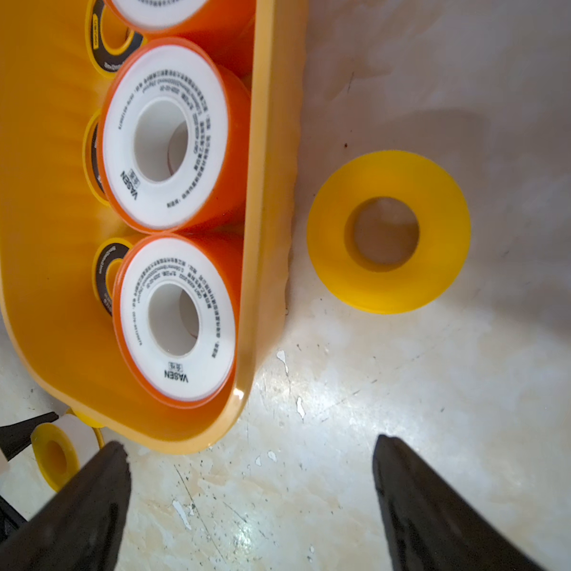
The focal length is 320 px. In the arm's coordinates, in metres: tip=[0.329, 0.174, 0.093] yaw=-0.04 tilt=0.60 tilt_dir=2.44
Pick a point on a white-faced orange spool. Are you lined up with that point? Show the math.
White-faced orange spool: pixel (179, 276)
Going straight down, the gripper lands at: (330, 365)
Offset right in the image ≈ -0.053 m
Offset up in the image ≈ 0.046 m
Image right, in the arm's axes = (cos(yaw), sin(yaw)) = (cos(-0.04), sin(-0.04)) = (0.999, -0.040)
Image up, in the arm's axes = (-sin(yaw), cos(yaw)) = (0.040, 0.999)
Move = offset right × image right + offset up × image up = -0.053 × (0.999, -0.040) + 0.046 × (0.040, 0.999) = (-0.051, 0.048) m
Target = tip + move = (0.329, 0.174) + (-0.051, 0.048) = (0.278, 0.222) m
Length of the move = √((-0.051)² + 0.048²) = 0.070 m
Lined up (within 0.02 m)? 0.070 ≥ 0.02, so no
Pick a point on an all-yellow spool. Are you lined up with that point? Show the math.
All-yellow spool: pixel (375, 288)
Going straight down, the gripper lands at: (330, 365)
Offset right in the image ≈ 0.024 m
Offset up in the image ≈ 0.043 m
Image right, in the arm's axes = (cos(yaw), sin(yaw)) = (cos(-0.04), sin(-0.04)) = (0.999, -0.040)
Image up, in the arm's axes = (-sin(yaw), cos(yaw)) = (0.040, 0.999)
Move = offset right × image right + offset up × image up = 0.024 × (0.999, -0.040) + 0.043 × (0.040, 0.999) = (0.026, 0.042) m
Target = tip + move = (0.329, 0.174) + (0.026, 0.042) = (0.355, 0.216) m
Length of the move = √(0.026² + 0.042²) = 0.049 m
Lined up (within 0.02 m)? 0.049 ≥ 0.02, so no
